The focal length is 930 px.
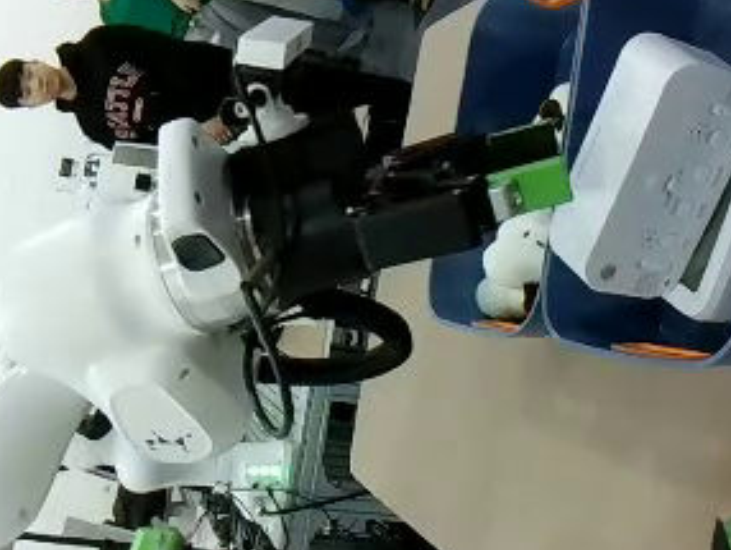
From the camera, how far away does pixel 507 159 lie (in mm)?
465

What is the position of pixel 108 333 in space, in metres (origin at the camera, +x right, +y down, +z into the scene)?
(-0.146, 0.033, 0.512)

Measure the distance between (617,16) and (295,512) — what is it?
1.663 meters

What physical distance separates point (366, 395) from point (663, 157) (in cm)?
77.0

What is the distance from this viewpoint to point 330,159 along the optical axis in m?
0.476

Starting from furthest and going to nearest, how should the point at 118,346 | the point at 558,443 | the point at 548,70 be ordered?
the point at 548,70, the point at 558,443, the point at 118,346

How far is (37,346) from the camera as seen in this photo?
530 mm

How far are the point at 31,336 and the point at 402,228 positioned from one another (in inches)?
9.26

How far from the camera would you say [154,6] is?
3.454 meters

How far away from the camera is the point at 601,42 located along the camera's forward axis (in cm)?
58.2

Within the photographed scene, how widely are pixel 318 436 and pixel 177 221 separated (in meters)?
1.665

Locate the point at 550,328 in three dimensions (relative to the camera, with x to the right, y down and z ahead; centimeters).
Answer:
(11.3, 3.3, 56.1)

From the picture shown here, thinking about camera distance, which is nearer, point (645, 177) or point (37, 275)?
point (645, 177)

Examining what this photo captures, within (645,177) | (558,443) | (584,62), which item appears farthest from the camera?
(558,443)

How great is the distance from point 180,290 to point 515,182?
0.603ft

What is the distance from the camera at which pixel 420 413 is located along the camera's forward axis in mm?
1002

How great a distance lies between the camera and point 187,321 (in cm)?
50.4

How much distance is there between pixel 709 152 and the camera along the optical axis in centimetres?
45.9

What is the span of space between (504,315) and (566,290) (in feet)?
0.545

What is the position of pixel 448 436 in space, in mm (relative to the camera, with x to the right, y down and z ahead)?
(83, 162, 921)

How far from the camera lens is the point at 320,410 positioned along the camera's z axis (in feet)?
6.778

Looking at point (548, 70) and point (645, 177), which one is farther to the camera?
point (548, 70)
